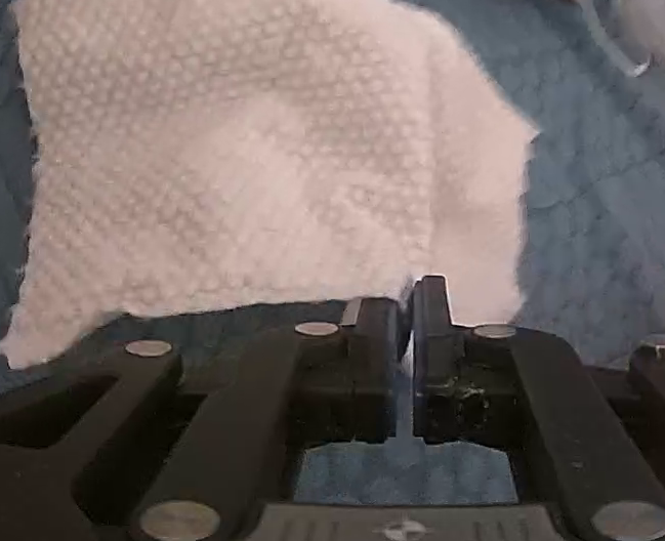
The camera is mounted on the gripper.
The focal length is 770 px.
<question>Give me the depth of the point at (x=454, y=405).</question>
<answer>102 millimetres</answer>
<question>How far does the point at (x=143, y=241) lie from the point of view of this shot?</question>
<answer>175 millimetres</answer>
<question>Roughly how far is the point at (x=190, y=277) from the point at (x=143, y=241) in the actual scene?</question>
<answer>15 millimetres</answer>
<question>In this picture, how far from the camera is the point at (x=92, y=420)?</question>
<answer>82 millimetres</answer>
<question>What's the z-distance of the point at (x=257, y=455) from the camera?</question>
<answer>76 millimetres</answer>
